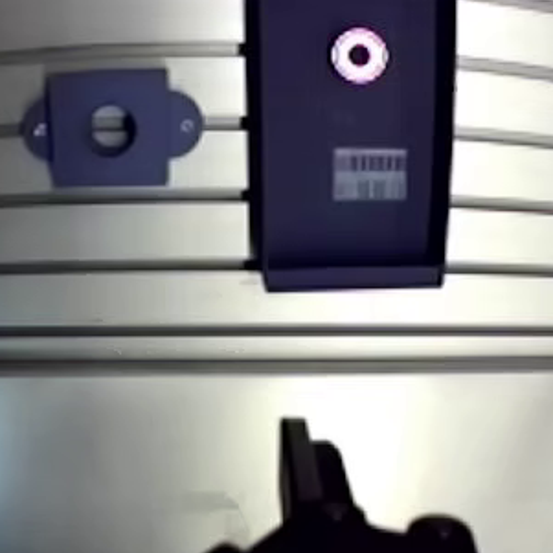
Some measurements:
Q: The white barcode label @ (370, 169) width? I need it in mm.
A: 34 mm.
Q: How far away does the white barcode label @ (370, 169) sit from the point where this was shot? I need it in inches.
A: 18.0 in.
